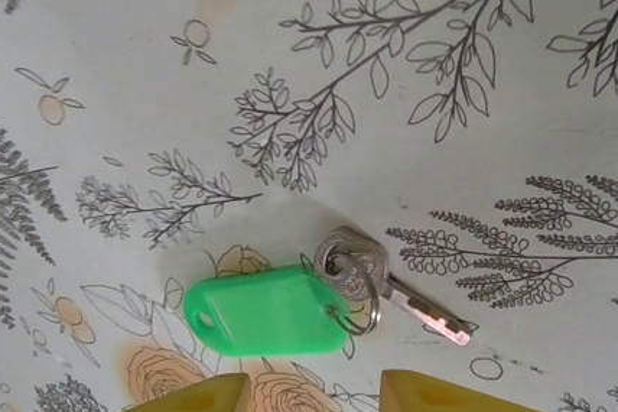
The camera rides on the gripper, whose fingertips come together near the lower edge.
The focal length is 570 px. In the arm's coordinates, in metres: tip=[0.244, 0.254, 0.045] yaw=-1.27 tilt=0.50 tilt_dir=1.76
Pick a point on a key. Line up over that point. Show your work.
Key: at (345, 242)
Going straight down, the gripper lands at: (384, 305)
Offset right in the image ≈ -0.008 m
Offset up in the image ≈ 0.013 m
Image right, in the arm's axes = (cos(yaw), sin(yaw)) = (cos(-1.27), sin(-1.27)) = (0.296, -0.955)
Image up, in the arm's axes = (-sin(yaw), cos(yaw)) = (0.955, 0.296)
Move = offset right × image right + offset up × image up = -0.008 × (0.296, -0.955) + 0.013 × (0.955, 0.296) = (0.010, 0.011) m
Target = tip + move = (0.244, 0.254) + (0.010, 0.011) = (0.254, 0.265) m
Distance to move = √(0.010² + 0.011²) = 0.015 m
Lined up before moving (within 0.02 m)? 0.015 < 0.02, so yes
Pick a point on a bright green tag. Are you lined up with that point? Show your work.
Bright green tag: at (269, 314)
Going straight down, the gripper lands at: (384, 305)
Offset right in the image ≈ -0.025 m
Offset up in the image ≈ -0.008 m
Image right, in the arm's axes = (cos(yaw), sin(yaw)) = (cos(-1.27), sin(-1.27)) = (0.296, -0.955)
Image up, in the arm's axes = (-sin(yaw), cos(yaw)) = (0.955, 0.296)
Move = offset right × image right + offset up × image up = -0.025 × (0.296, -0.955) + (-0.008) × (0.955, 0.296) = (-0.015, 0.022) m
Target = tip + move = (0.244, 0.254) + (-0.015, 0.022) = (0.229, 0.276) m
Distance to move = √((-0.015)² + 0.022²) = 0.027 m
Lined up (within 0.02 m)? 0.027 ≥ 0.02, so no
